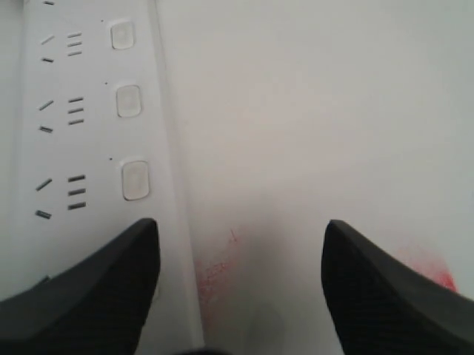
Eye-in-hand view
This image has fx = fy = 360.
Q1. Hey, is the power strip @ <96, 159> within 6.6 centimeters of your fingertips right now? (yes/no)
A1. no

